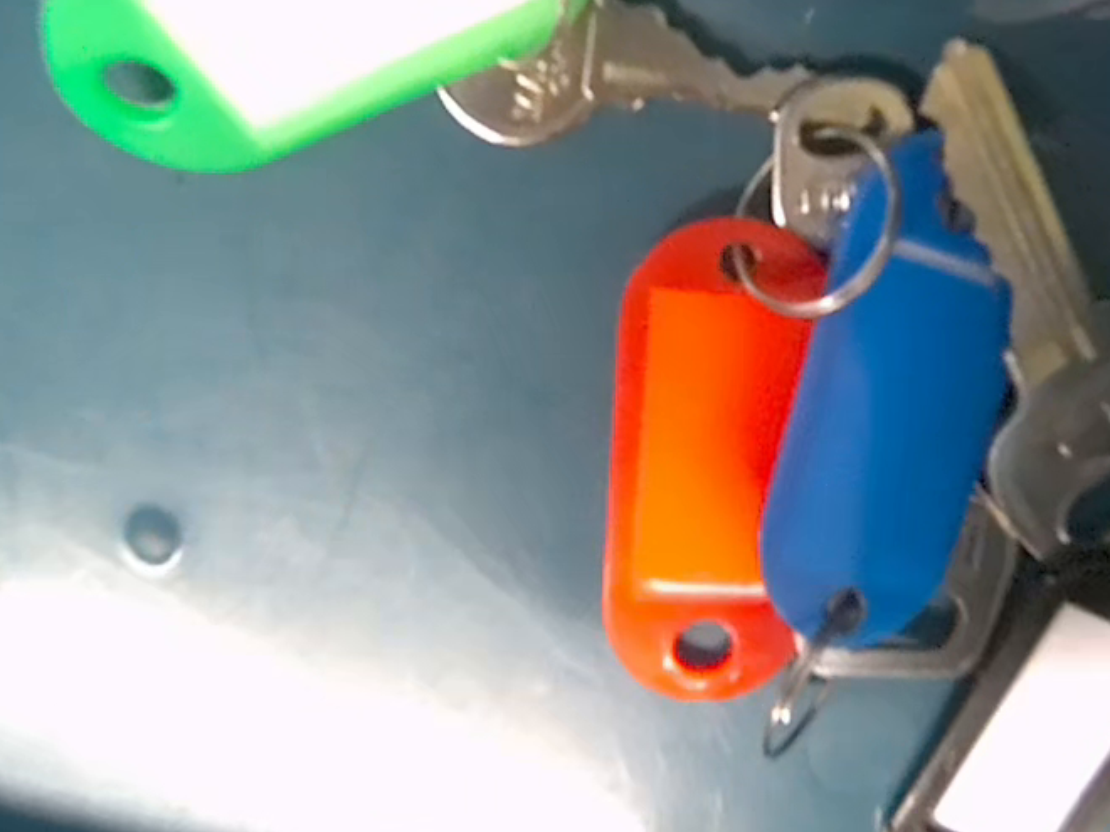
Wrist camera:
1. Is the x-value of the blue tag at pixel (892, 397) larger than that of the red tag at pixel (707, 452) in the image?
Yes.
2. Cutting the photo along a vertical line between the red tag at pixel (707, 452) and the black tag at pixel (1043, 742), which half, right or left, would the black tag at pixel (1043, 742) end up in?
Right.
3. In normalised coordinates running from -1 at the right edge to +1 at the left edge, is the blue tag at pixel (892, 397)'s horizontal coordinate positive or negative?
Negative.
